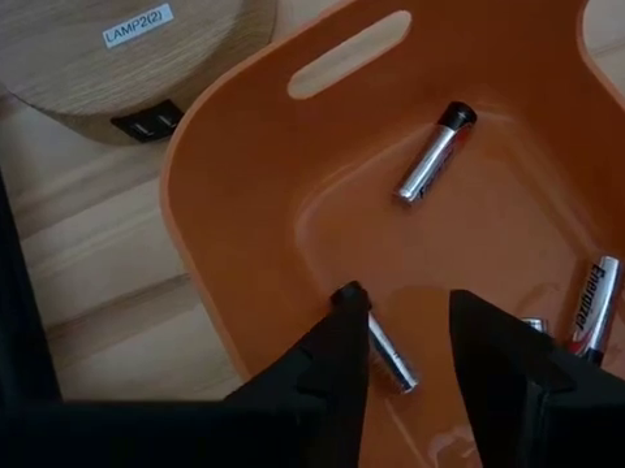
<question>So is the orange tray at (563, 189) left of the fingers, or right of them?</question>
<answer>right</answer>
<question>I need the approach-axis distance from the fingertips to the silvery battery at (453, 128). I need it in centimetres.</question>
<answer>8.7 cm</answer>
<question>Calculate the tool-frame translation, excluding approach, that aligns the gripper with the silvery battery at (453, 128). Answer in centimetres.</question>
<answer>right by 2.7 cm / up by 3.8 cm</answer>
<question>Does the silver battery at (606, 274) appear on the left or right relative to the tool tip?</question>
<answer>right</answer>
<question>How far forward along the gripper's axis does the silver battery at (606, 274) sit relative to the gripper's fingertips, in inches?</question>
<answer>2.0 in</answer>
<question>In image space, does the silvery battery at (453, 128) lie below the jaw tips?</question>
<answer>no</answer>
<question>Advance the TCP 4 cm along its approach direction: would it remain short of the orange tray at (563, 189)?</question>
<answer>yes</answer>
